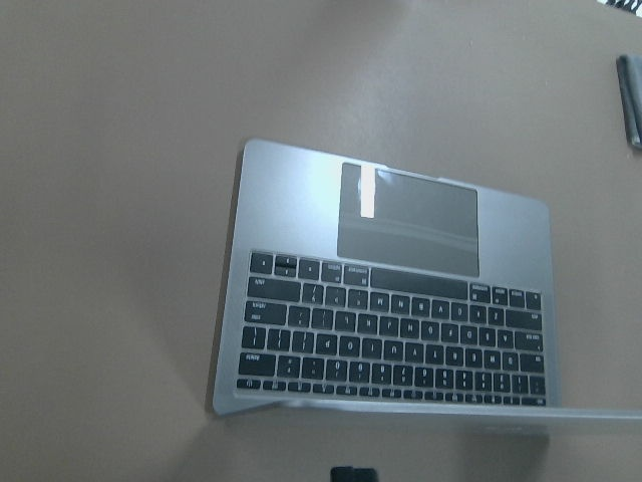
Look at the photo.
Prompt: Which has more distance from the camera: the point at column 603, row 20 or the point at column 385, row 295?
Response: the point at column 603, row 20

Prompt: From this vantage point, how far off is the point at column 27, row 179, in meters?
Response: 0.332 m

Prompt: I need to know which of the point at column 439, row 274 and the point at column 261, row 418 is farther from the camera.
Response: the point at column 439, row 274

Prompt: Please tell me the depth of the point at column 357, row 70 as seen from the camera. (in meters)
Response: 0.442 m

